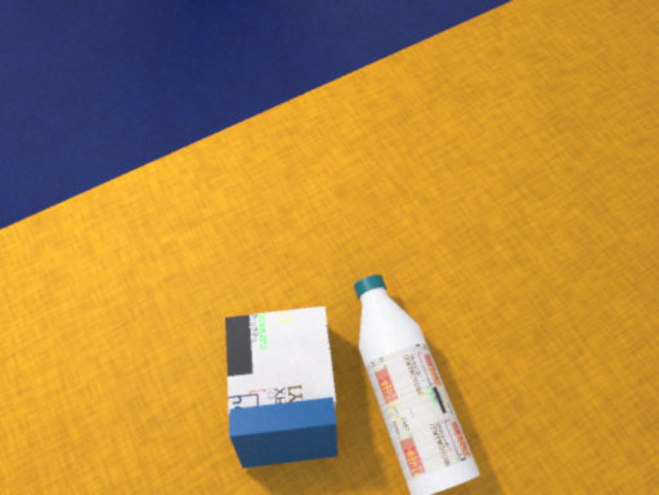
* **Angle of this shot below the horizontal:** 65 degrees
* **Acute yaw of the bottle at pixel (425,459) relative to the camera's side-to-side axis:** 72 degrees
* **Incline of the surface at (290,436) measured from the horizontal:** 72 degrees
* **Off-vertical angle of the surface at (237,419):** 73 degrees
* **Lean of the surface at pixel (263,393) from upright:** 90 degrees
